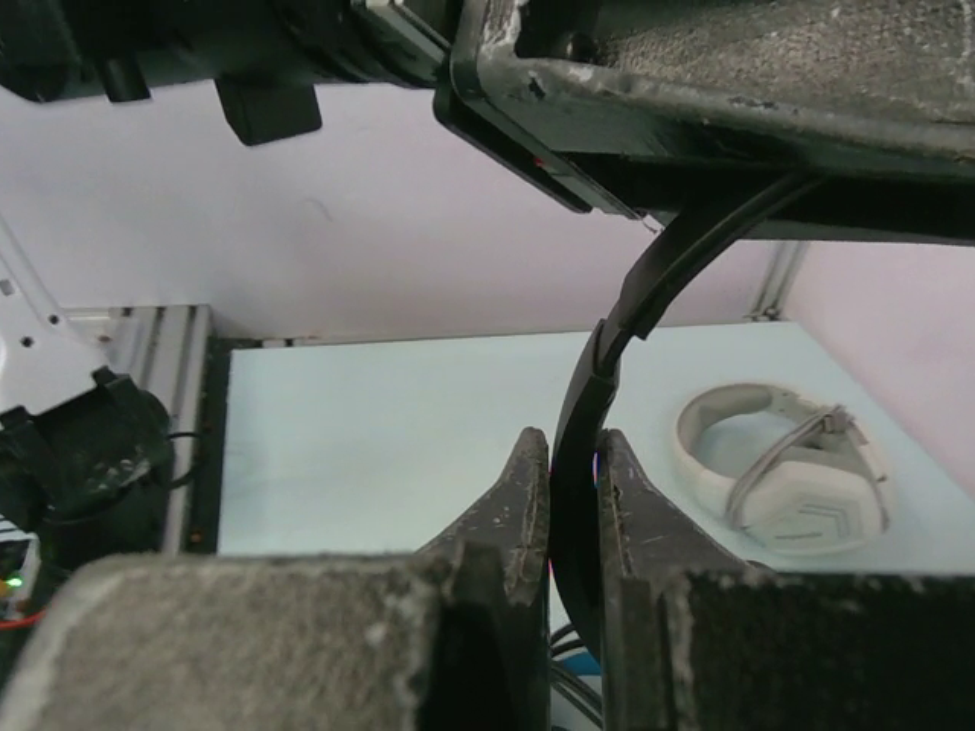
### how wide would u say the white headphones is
19.6 centimetres

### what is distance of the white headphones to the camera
52.0 centimetres

